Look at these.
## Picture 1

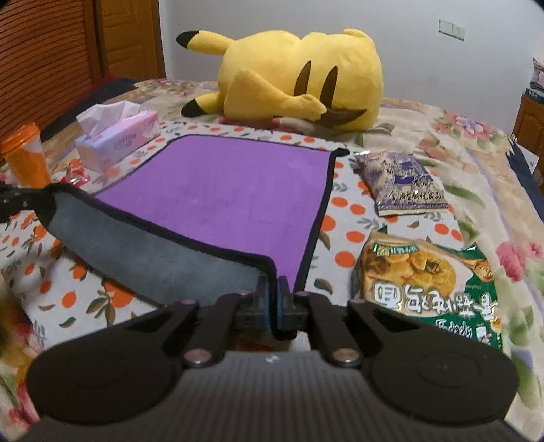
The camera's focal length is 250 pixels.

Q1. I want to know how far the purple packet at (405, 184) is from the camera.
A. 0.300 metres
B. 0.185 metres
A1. A

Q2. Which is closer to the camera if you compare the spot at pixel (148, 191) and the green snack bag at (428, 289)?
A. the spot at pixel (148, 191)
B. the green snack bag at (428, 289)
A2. B

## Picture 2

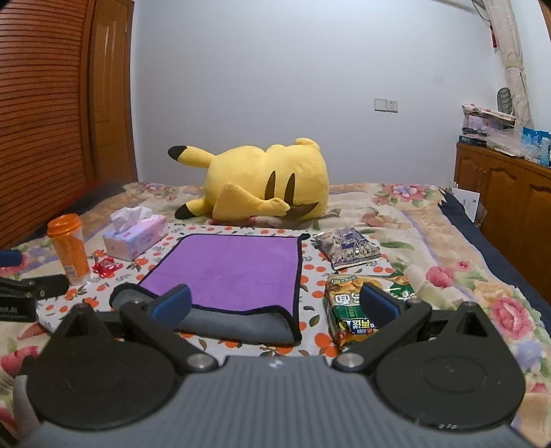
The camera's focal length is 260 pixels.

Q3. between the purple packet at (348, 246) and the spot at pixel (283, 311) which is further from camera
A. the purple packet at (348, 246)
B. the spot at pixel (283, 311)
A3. A

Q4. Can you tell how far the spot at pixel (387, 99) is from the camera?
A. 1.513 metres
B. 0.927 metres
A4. A

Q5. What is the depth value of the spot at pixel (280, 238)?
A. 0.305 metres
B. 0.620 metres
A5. B

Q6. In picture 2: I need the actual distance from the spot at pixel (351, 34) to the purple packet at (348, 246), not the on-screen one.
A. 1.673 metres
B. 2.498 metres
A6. A

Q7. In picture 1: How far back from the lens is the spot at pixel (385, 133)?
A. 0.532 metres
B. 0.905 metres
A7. A

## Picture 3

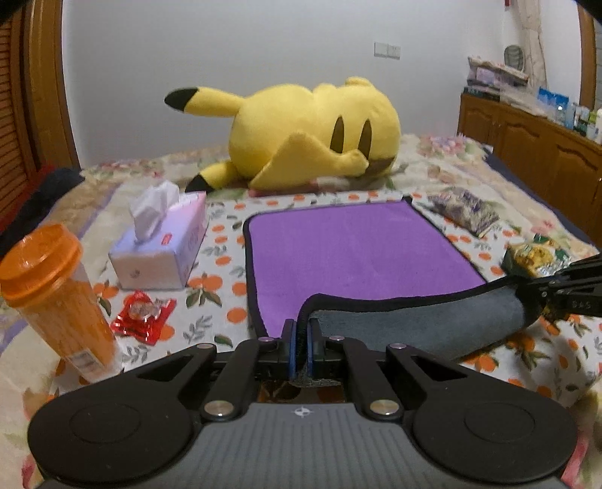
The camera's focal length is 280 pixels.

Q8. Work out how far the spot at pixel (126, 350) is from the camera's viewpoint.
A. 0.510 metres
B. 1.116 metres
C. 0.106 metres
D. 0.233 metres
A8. D

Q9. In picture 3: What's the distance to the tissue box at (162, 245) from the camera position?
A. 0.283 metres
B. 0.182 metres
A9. A

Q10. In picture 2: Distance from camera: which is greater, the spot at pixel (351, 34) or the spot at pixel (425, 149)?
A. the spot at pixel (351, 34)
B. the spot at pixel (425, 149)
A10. B

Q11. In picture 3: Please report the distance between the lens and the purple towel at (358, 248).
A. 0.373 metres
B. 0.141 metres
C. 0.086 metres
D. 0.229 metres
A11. A

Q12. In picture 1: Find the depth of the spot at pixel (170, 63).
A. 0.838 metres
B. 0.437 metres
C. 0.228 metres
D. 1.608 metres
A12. D

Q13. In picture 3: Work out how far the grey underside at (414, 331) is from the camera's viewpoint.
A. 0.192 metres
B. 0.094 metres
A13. A

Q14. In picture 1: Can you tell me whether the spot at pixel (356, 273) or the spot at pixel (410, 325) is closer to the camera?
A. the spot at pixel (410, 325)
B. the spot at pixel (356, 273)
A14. A

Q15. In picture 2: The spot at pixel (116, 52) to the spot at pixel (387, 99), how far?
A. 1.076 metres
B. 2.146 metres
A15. B

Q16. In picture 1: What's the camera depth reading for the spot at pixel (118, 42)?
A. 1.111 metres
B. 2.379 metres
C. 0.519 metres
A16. A

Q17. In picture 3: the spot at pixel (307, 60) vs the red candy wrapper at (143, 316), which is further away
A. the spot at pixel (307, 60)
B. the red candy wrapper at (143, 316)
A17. A

